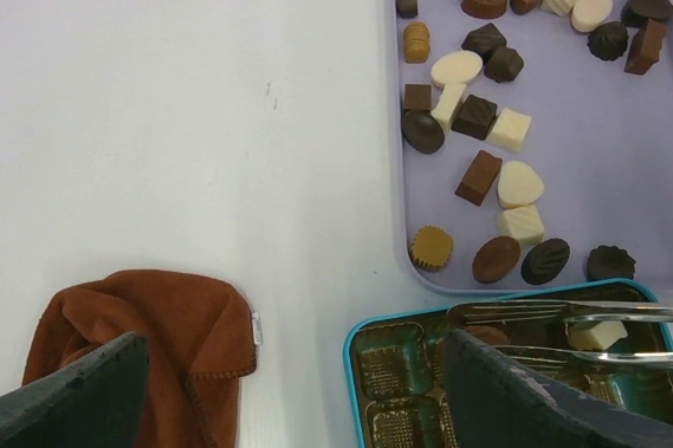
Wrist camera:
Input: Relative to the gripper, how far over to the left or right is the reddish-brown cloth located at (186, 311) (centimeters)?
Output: Left by 7.8 centimeters.
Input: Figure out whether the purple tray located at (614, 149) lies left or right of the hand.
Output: Right.
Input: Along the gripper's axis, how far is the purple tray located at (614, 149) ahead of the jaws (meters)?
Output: 0.231 meters.
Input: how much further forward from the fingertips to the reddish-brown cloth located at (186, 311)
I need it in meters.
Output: 0.132 meters.
